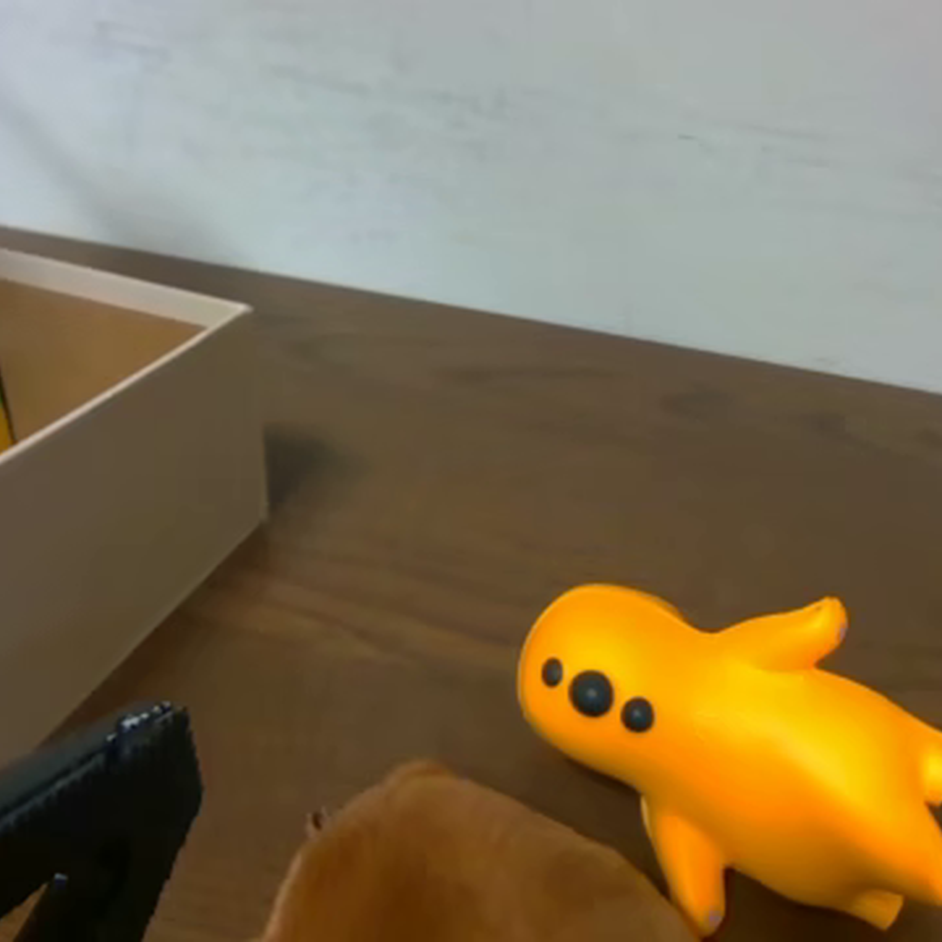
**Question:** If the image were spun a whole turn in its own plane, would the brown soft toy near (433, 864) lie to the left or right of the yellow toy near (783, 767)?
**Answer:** left

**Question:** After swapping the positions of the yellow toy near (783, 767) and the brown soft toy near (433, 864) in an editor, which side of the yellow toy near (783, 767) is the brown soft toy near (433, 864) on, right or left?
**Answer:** right

